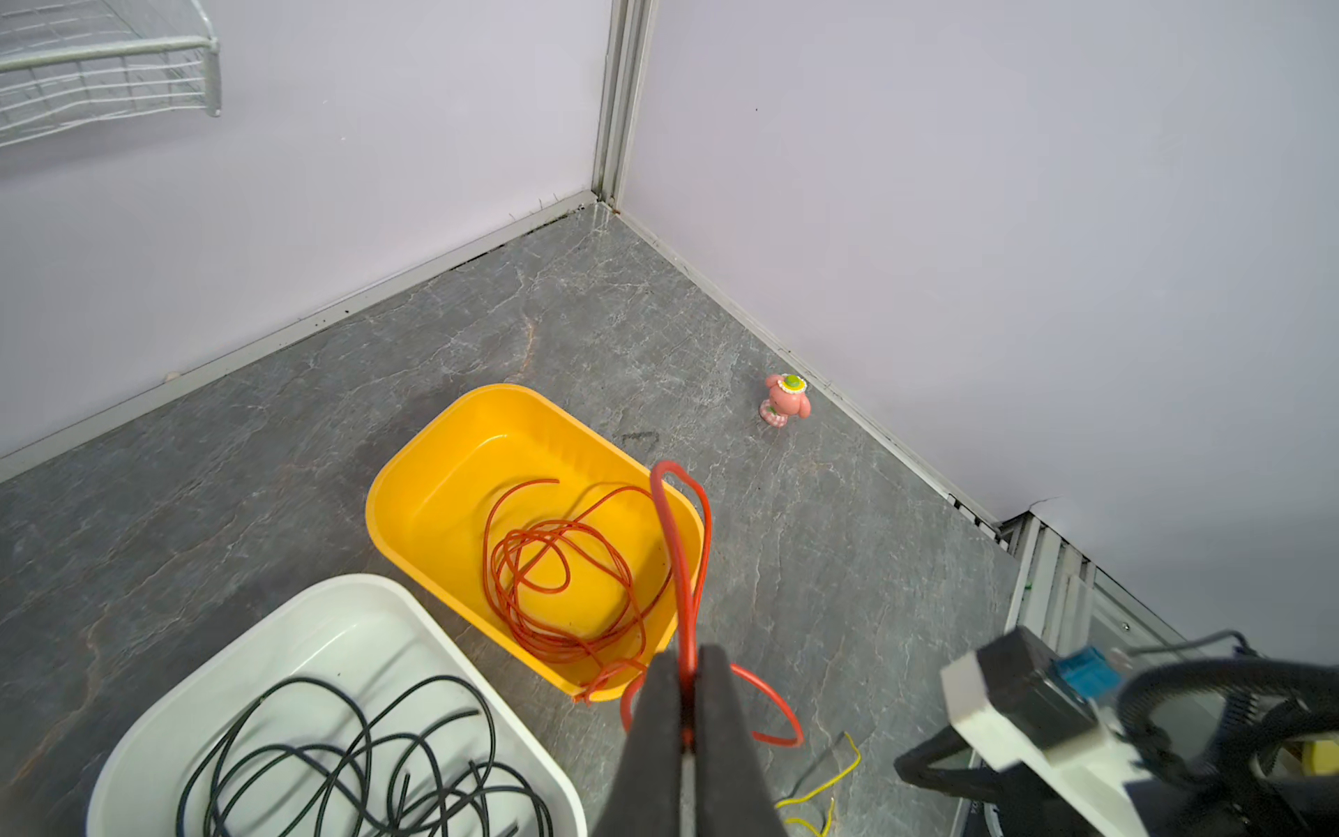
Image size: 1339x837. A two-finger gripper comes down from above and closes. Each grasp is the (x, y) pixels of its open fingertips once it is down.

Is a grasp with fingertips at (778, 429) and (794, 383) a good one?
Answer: Yes

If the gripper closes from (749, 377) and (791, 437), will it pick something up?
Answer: No

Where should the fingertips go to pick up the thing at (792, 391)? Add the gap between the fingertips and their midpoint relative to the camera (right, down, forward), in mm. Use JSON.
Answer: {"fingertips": [[757, 379], [810, 425]], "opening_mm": 78, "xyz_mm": [120, -11, 540]}

